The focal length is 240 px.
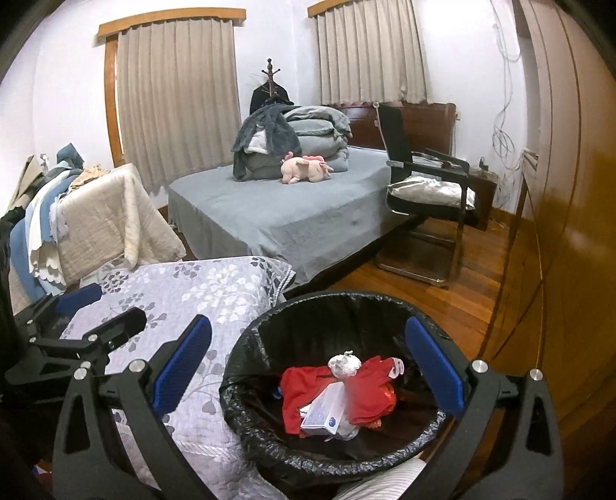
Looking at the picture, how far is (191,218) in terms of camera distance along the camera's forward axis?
4.603 ft

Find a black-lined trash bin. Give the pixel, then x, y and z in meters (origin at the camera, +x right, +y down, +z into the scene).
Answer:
(346,304), at (0.070, 0.097, 0.433)

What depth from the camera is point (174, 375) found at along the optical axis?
0.070 metres

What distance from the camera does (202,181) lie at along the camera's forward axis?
169.8 centimetres

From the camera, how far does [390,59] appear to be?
169.8 cm

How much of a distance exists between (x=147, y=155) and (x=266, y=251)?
2197 mm

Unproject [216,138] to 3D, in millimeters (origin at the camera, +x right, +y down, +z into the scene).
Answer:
(-1108, -1359, 2431)

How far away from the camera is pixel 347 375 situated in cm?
38.7

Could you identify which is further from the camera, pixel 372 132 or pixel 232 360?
pixel 372 132

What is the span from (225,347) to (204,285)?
0.207 m

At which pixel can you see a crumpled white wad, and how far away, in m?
(345, 363), 0.395 m

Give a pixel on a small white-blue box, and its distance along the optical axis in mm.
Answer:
(325,411), 326 mm

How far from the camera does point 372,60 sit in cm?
184.7

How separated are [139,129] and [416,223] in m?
2.845

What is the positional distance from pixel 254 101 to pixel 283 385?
3103 millimetres

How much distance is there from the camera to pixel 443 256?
1.357m

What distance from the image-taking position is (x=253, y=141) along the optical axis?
1421mm

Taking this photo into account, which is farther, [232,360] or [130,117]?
[130,117]

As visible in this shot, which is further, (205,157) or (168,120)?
(205,157)

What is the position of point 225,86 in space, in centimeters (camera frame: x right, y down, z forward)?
(-100.4, -199.2, 219.2)

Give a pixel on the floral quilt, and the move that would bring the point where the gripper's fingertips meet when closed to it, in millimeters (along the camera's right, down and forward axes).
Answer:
(185, 300), offset (-281, 72, 345)
